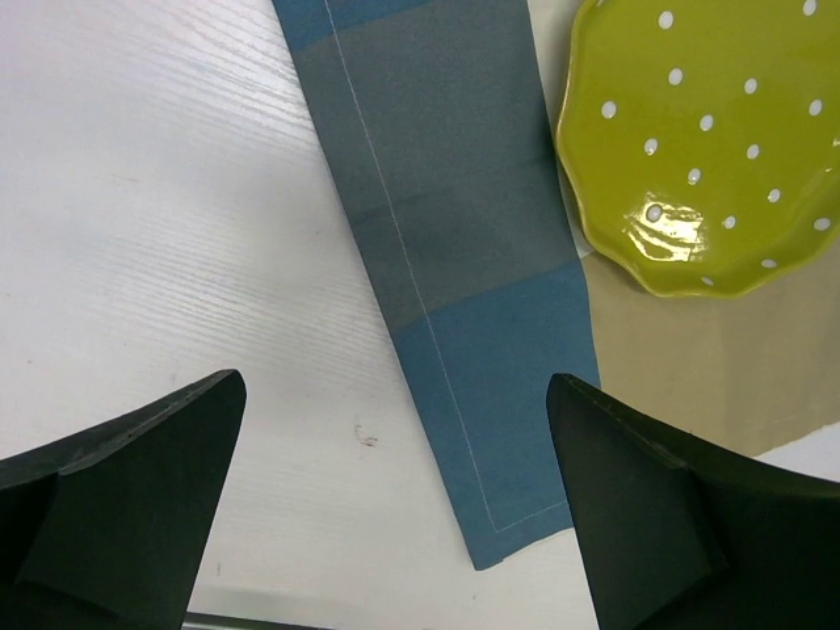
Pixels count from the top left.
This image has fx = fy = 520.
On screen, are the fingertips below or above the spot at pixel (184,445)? above
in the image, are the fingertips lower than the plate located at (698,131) yep
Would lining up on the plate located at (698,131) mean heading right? yep
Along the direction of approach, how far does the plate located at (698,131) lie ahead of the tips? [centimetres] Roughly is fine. 16 centimetres
